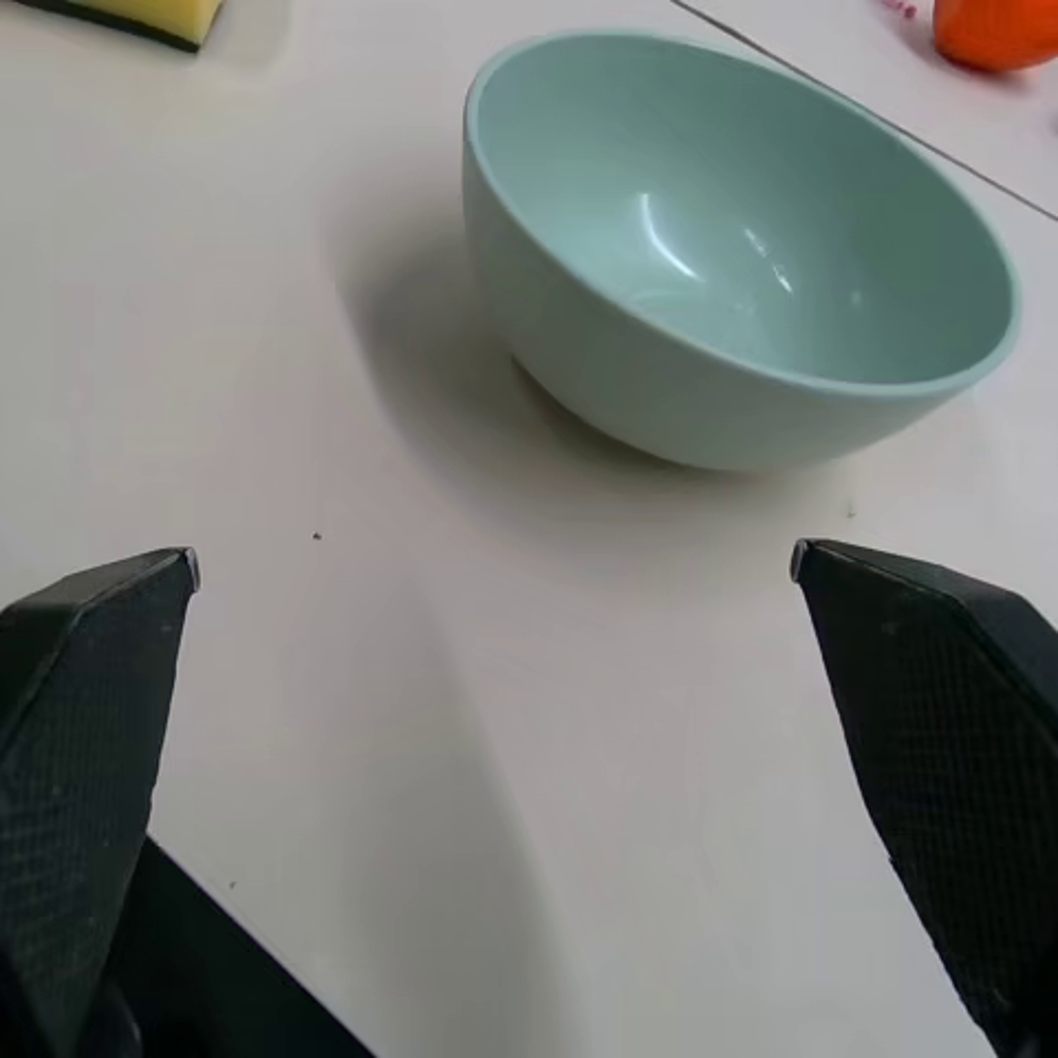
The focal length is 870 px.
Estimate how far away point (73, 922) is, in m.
0.067
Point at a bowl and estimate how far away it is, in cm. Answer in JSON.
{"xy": [735, 241], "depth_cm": 25.7}
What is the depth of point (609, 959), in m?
0.151
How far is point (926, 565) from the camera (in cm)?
8.5
